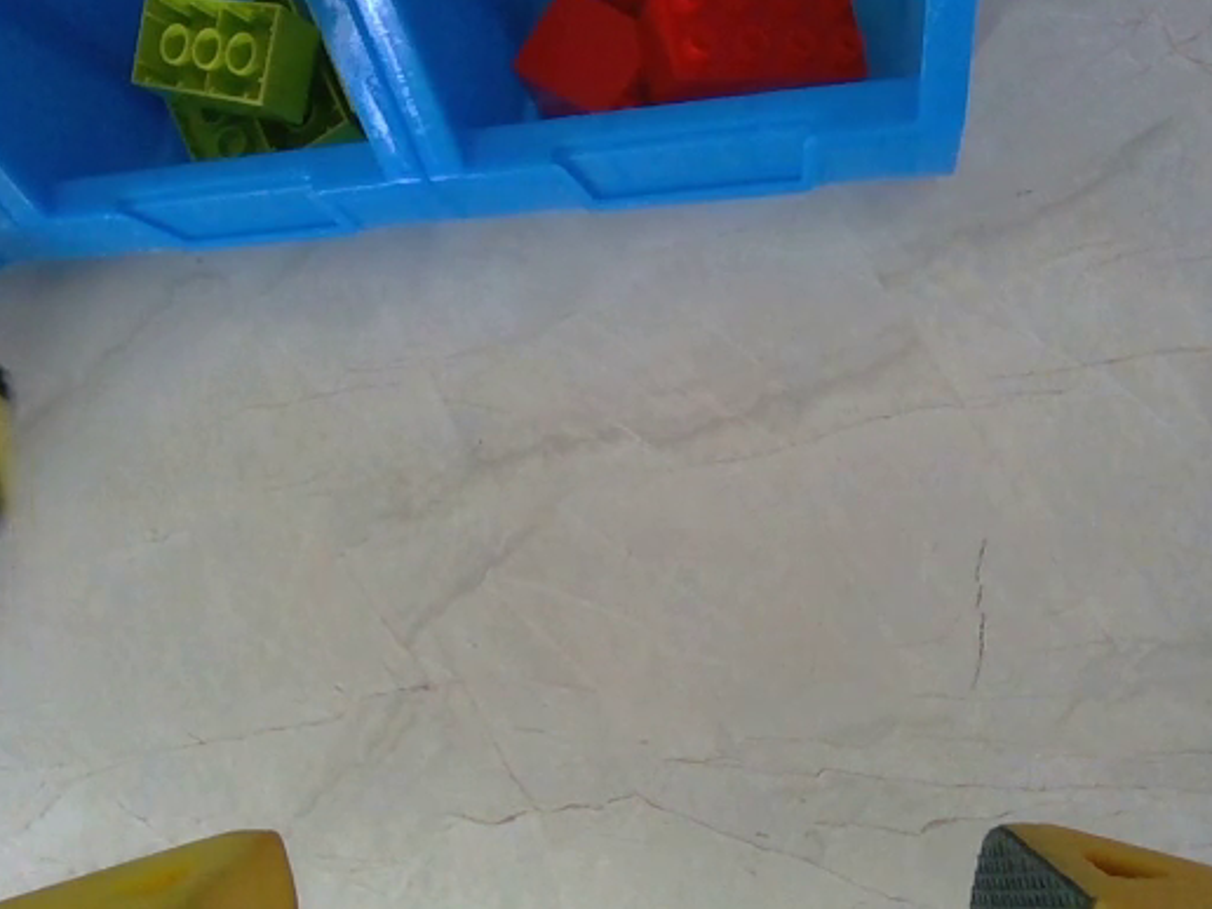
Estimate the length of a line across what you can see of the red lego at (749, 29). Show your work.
Actual size ≈ 6.4 cm
Edges: (645, 42), (853, 18)
Size in pixels = sqrt((853 - 645)^2 + (42 - 18)^2) = 209 px
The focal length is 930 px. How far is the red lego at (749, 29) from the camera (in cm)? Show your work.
Distance = focal length * actual size / size in pixels = 930 * 6.4 / 209 = 28.5 cm
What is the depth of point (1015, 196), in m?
0.286
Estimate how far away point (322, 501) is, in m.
0.340
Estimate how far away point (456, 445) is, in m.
0.328
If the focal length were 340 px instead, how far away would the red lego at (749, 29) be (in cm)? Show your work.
Distance = focal length * actual size / size in pixels = 340 * 6.4 / 209 = 10.4 cm
